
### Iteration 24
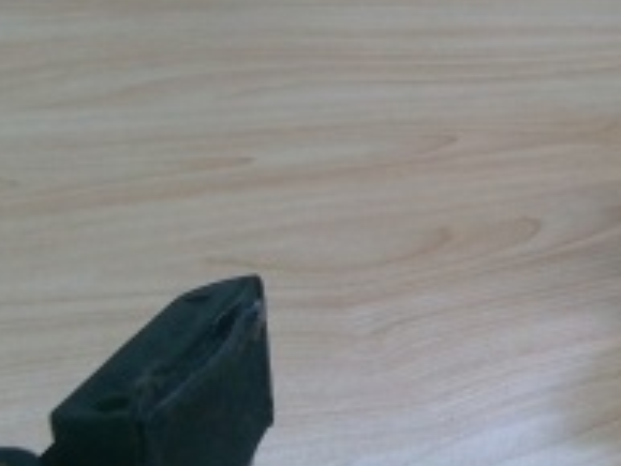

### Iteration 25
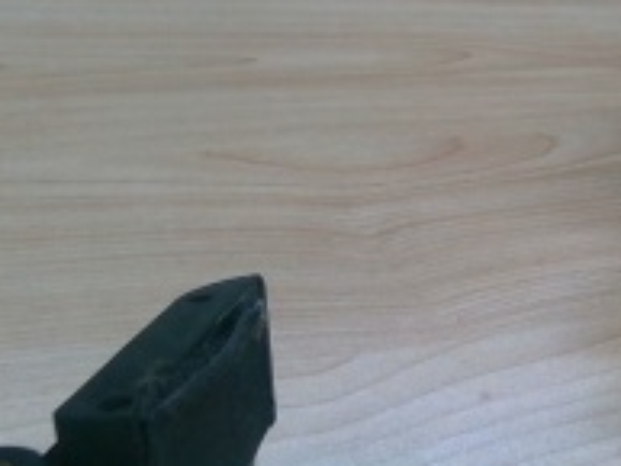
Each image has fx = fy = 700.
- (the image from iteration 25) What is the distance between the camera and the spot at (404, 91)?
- Close to 30.2 cm.
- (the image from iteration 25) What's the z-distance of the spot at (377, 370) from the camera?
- 20.7 cm or so.
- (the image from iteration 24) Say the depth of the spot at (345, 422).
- Estimated at 23.1 cm.
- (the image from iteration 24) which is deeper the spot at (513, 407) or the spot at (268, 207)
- The more distant is the spot at (268, 207).
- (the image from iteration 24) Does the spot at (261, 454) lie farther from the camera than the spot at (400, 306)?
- Nope
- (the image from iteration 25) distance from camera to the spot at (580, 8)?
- The spot at (580, 8) sits about 36.4 cm away.
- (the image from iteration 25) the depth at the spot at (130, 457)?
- Roughly 6.8 cm from the viewpoint.
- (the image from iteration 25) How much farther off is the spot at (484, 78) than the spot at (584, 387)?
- Estimated 10.8 cm.
